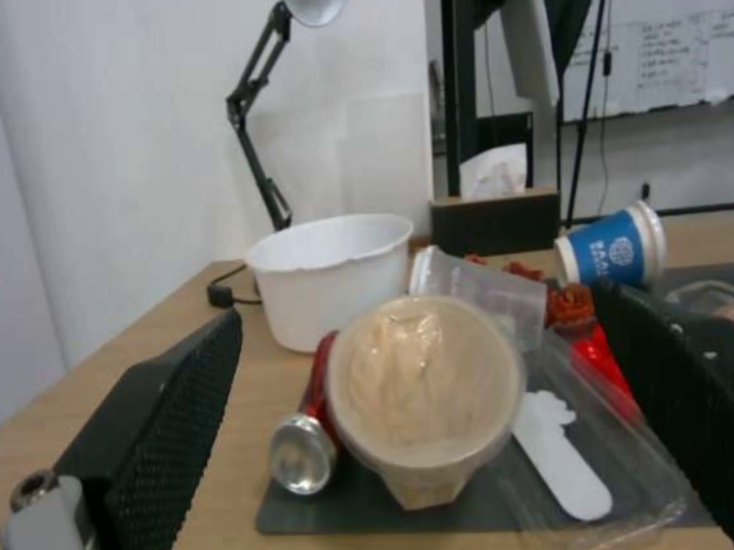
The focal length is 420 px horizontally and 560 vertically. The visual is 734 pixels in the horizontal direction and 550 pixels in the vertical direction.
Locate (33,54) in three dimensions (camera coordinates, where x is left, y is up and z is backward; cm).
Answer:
(68.9, 34.3, -88.2)

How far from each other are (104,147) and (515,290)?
0.883m

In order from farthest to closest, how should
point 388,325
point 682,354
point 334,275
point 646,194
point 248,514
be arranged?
point 646,194 > point 334,275 > point 388,325 > point 248,514 > point 682,354

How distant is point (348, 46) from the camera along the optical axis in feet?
2.648

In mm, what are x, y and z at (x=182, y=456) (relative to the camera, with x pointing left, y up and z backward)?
(37, -27, -86)

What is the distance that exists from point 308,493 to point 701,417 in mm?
274

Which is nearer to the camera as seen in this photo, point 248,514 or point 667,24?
point 248,514

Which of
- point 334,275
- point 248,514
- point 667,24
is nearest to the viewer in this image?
point 248,514

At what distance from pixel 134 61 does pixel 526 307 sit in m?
0.842

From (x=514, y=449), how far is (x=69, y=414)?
0.463m

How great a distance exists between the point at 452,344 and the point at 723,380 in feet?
1.021

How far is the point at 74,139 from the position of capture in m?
0.914

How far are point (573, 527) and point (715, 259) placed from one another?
52.4cm

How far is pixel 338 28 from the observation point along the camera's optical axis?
2.634 feet

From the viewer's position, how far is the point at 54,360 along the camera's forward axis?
0.983m

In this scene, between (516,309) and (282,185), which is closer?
(516,309)

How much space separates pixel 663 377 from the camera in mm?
89

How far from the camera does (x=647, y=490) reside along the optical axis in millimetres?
274

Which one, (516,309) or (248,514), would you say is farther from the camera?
(516,309)

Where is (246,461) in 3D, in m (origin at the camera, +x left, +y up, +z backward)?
(0.102, -0.120, -0.365)

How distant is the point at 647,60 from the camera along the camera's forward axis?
232.9 centimetres

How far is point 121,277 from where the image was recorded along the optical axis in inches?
38.46

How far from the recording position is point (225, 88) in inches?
33.57
